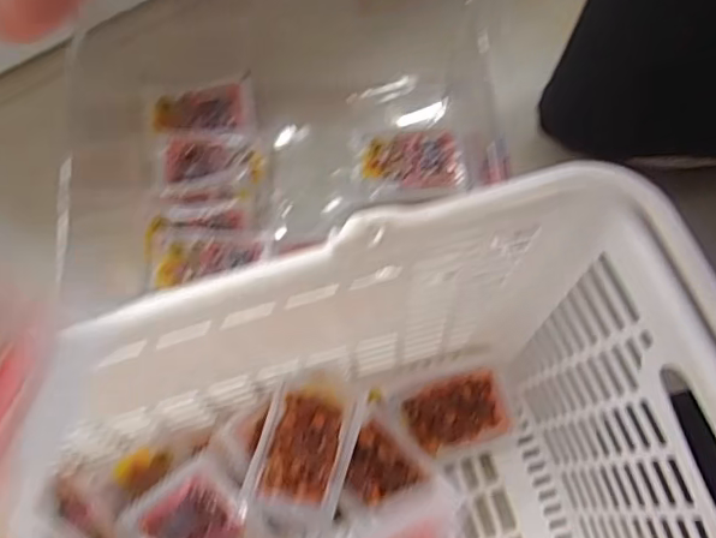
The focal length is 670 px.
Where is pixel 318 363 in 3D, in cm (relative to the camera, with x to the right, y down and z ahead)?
(-2.6, 6.2, 44.1)

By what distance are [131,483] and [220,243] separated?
18.3 centimetres

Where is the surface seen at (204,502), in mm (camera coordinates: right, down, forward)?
(-96, 147, 422)

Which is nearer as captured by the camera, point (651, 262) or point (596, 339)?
point (651, 262)

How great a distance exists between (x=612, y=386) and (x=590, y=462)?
7.2 cm

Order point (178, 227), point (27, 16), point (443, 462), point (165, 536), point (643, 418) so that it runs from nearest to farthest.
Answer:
point (27, 16) < point (643, 418) < point (165, 536) < point (443, 462) < point (178, 227)

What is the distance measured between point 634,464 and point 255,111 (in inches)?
15.65

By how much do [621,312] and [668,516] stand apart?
4.46 inches

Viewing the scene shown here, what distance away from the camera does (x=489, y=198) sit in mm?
309

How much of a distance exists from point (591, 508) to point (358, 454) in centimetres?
15.5

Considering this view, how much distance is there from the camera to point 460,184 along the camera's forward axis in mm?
550

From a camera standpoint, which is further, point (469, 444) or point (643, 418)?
point (469, 444)

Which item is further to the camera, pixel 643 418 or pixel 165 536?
pixel 165 536

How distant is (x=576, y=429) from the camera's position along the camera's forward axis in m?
0.428

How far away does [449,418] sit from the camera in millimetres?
478

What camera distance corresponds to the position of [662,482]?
1.169 ft

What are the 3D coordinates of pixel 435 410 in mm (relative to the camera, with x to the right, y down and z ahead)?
(56, 101, 481)

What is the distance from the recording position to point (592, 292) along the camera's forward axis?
36.3cm

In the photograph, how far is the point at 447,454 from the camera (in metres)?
0.472

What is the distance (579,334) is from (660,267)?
0.087m

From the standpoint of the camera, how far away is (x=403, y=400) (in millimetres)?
487

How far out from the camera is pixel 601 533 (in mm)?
428

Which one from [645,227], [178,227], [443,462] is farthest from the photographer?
[178,227]
